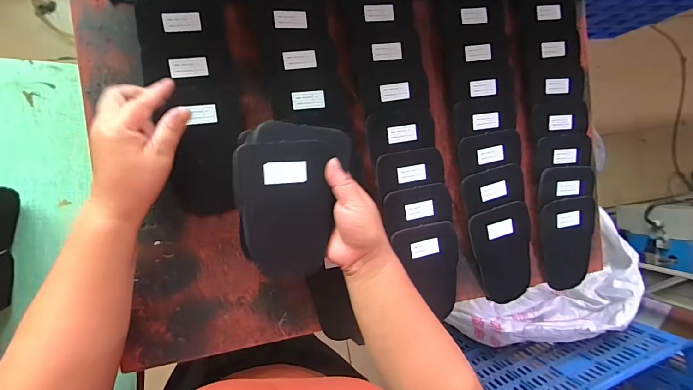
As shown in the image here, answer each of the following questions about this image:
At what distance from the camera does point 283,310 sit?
1.460ft

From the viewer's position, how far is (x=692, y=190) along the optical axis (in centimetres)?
158.8

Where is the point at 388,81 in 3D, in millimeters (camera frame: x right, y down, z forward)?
(55, -149, 457)

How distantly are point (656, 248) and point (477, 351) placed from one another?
0.745 meters

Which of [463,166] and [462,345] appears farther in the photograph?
[462,345]

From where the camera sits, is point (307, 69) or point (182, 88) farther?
point (307, 69)

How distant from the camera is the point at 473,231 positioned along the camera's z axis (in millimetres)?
506

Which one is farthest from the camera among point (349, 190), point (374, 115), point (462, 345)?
point (462, 345)

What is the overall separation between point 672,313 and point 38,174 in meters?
1.777

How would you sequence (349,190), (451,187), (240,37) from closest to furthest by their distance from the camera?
(349,190), (240,37), (451,187)

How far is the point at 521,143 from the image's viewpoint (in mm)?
514

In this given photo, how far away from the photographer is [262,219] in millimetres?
354

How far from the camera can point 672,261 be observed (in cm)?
122.9

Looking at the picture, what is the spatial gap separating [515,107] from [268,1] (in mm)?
366

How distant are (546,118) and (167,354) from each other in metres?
0.605

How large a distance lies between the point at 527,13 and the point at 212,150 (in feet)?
1.603

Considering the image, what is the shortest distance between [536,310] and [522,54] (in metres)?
0.850

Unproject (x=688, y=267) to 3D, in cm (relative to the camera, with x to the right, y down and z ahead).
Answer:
(109.9, 23.1, 119.7)

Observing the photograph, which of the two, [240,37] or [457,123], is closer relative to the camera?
[240,37]

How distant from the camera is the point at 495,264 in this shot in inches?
20.45

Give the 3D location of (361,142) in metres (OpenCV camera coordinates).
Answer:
(0.019, -0.069, 0.456)

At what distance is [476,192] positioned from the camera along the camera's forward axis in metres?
0.498

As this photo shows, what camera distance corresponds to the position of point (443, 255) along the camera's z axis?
48.6 centimetres
